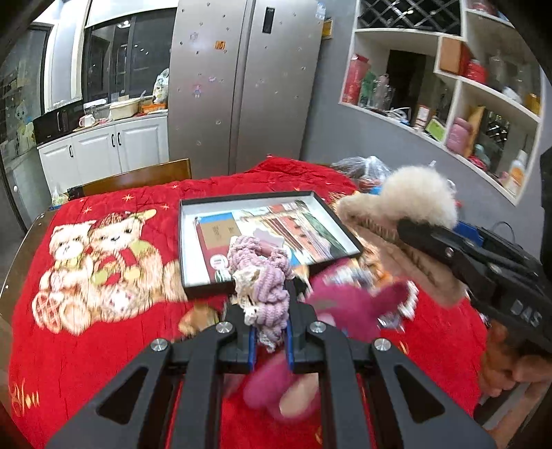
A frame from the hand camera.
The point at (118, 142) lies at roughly one hundred twenty-four centimetres from the camera.
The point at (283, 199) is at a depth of forty-nine centimetres.
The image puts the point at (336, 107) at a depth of one hundred seven centimetres.
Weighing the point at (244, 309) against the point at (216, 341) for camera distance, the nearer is the point at (216, 341).
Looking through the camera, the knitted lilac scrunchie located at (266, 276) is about nine centimetres away.
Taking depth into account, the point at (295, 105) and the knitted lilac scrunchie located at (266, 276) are one hundred thirty-nine centimetres apart.
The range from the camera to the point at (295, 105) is one hundred twenty centimetres.
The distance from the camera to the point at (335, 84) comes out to one hundred two centimetres.
